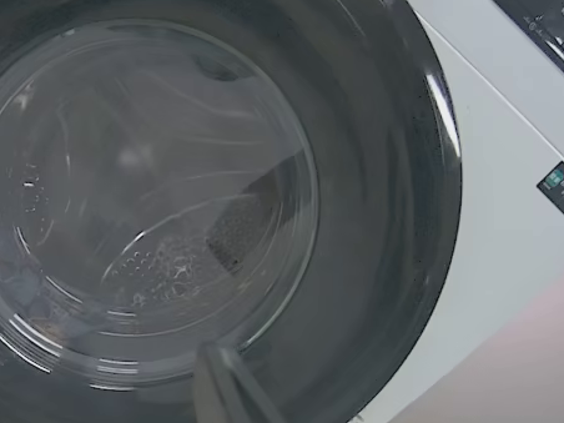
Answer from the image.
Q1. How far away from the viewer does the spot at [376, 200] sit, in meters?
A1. The spot at [376, 200] sits 0.492 meters from the camera.

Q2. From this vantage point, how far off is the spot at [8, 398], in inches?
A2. Along the camera's viewing axis, the spot at [8, 398] is 19.0 inches out.

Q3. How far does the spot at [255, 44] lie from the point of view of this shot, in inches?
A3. The distance from the camera to the spot at [255, 44] is 18.5 inches.

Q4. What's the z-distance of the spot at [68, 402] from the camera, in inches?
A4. From the viewpoint of this photo, the spot at [68, 402] is 19.7 inches away.

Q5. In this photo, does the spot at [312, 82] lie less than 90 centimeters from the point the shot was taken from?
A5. Yes

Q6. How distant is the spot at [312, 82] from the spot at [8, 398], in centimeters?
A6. Going straight from the spot at [8, 398] to the spot at [312, 82] covers 35.4 centimeters.

